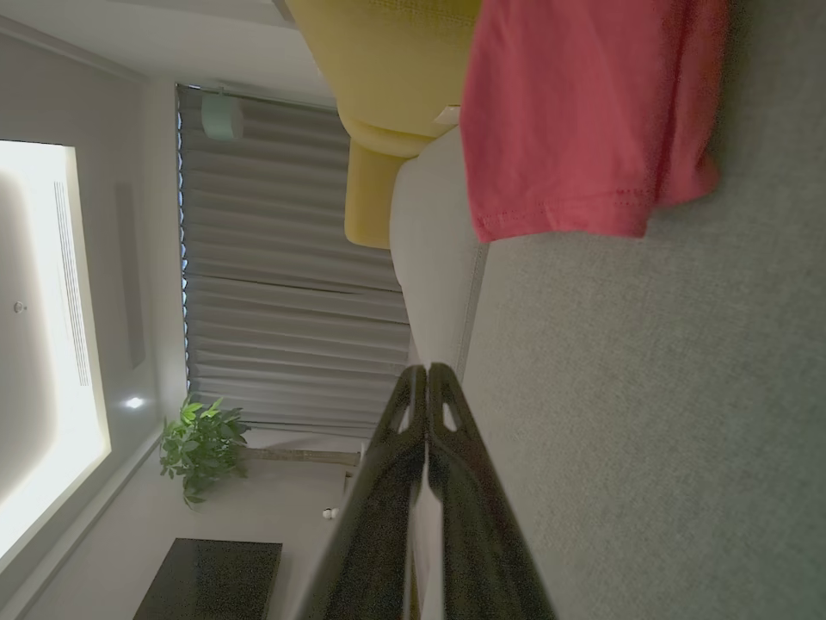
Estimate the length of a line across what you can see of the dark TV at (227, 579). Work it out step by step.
Real size ≈ 71.4 cm
Endpoints: (154, 579), (274, 579)
Size in the image = 274 − 154 = 120 px
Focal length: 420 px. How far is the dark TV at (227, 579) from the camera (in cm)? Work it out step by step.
Depth = focal length × real size ÷ size in the image = 420 × 71.4 ÷ 120 = 249.9 cm
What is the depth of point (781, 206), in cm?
12.6
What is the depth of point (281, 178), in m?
3.60
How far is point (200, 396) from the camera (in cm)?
421.9
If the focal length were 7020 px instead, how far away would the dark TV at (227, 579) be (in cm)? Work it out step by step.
Depth = focal length × real size ÷ size in the image = 7020 × 71.4 ÷ 120 = 4176.9 cm
